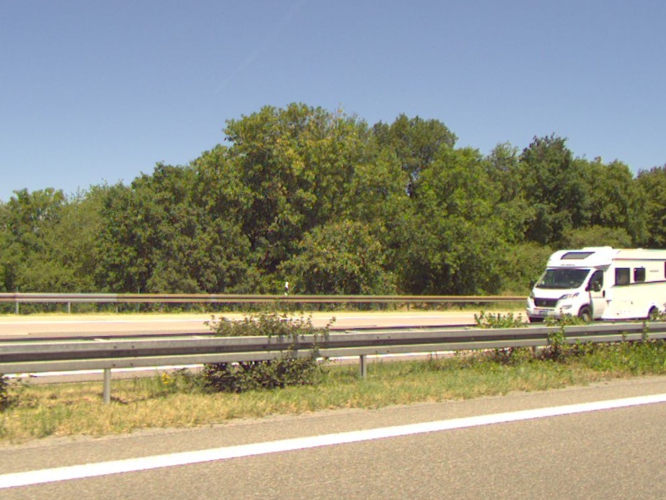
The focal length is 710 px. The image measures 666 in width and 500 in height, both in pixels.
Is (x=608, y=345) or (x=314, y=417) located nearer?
(x=314, y=417)

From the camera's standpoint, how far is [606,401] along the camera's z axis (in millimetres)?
9119

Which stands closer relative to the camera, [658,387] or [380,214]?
[658,387]

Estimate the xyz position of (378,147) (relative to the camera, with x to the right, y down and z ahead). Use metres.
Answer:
(3.26, -7.53, 56.34)

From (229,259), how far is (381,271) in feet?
33.0

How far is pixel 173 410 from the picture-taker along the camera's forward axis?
23.6 ft

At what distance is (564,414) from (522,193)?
2295 inches

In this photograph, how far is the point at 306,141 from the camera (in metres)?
49.5

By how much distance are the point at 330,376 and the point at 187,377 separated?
194cm

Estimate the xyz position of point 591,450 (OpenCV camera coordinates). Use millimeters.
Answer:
(2163, 1655, 6604)

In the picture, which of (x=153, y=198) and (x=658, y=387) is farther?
(x=153, y=198)

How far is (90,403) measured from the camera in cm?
718

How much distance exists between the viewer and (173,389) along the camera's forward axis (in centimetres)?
816

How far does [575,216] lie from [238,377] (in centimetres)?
5988

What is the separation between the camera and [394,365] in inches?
430

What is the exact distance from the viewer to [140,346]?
26.0 ft

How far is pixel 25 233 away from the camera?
58.0 m

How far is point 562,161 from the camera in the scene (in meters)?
64.9

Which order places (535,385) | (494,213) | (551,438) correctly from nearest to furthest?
(551,438), (535,385), (494,213)

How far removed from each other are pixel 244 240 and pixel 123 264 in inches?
408

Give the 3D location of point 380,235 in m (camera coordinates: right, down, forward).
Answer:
(3.26, -1.00, 53.78)

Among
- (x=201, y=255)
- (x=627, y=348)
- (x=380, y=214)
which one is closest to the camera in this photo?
(x=627, y=348)

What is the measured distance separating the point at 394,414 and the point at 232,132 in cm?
5176
